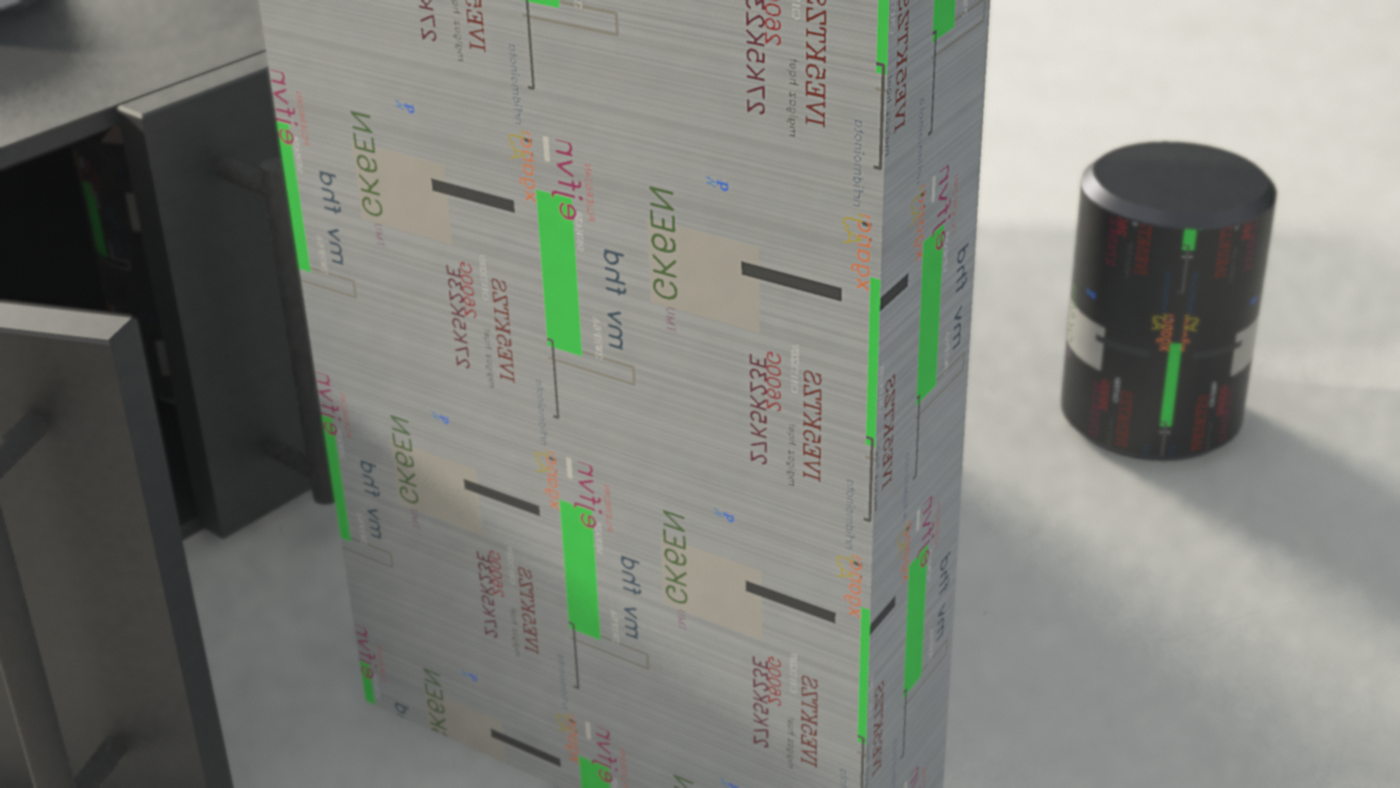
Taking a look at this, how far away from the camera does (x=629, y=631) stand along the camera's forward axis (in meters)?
0.538

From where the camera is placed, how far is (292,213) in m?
0.534

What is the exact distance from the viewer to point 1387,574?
2.222 feet

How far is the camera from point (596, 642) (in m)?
0.548

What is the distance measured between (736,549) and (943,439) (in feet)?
0.205

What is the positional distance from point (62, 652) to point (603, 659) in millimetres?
162

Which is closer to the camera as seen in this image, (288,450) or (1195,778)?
(1195,778)

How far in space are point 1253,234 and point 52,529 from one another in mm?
436

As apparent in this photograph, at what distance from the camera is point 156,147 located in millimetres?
626

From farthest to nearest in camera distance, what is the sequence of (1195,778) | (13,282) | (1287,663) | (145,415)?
(13,282), (1287,663), (1195,778), (145,415)

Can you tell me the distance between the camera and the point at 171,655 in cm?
54.3

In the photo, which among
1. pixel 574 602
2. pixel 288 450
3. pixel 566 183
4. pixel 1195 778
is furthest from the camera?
pixel 288 450

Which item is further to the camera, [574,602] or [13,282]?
[13,282]

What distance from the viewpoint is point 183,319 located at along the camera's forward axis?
65.9 centimetres

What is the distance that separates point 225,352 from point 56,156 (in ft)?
1.124

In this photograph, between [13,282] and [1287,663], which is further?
[13,282]

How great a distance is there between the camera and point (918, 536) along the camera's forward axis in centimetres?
49.8

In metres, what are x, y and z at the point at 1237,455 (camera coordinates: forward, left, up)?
(0.746, -0.216, -0.025)

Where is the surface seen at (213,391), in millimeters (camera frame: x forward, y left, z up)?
(680, 178, 1)

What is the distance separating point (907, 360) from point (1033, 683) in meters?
0.212

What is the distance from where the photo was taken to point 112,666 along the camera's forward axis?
55.2cm

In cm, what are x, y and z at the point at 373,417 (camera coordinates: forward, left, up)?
(55.7, 9.8, -0.7)

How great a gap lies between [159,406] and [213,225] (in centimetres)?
15.4
